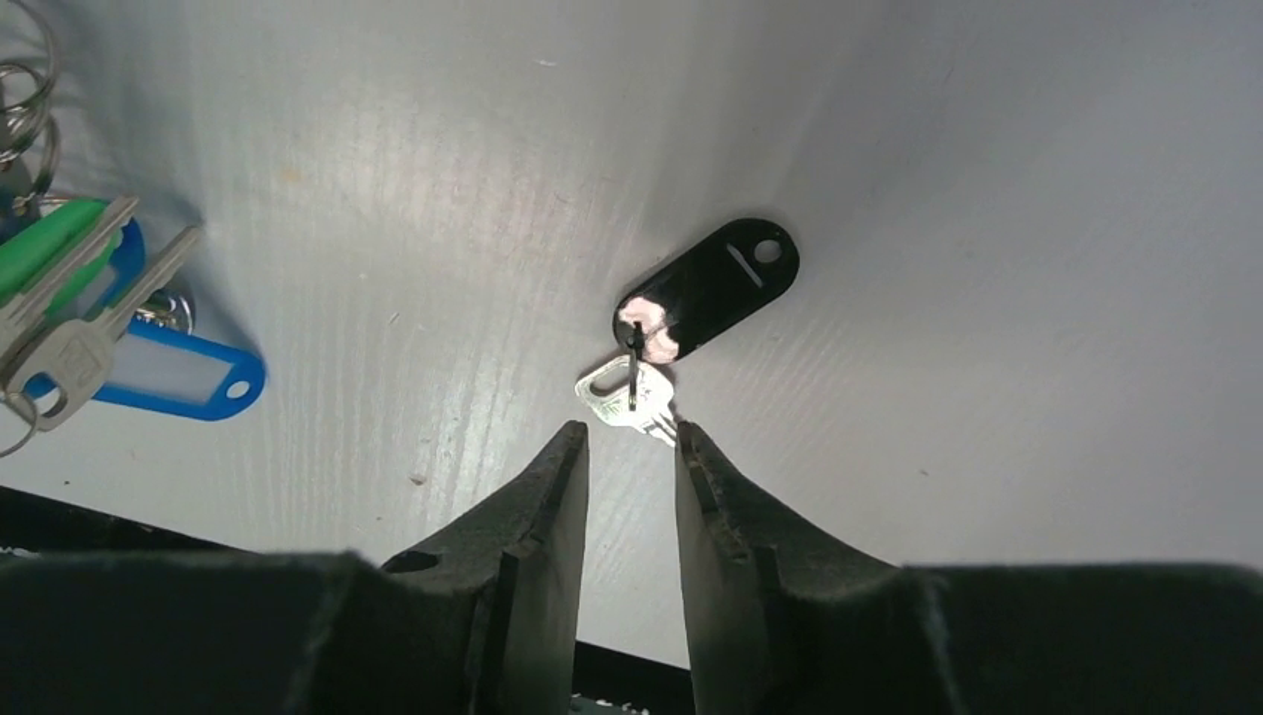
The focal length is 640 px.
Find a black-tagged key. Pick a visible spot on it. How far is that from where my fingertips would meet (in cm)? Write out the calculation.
Where the fingertips would meet: pixel (629, 432), depth ≈ 14.9 cm
Black-tagged key: pixel (735, 271), depth ≈ 14.8 cm
Forward = object depth - fingertip depth = 14.8 - 14.9 = -0.1 cm
Right of the fingertips ≈ 2.5 cm
Down from the fingertips ≈ -3.7 cm
Total distance = √(forward² + right² + down²) = √((-0.1)² + 2.5² + (-3.7)²) = 4.5 cm
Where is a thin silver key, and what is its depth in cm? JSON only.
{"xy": [67, 353], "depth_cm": 13.3}
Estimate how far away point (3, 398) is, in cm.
12.2
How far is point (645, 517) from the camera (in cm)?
20.9
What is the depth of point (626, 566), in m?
0.226
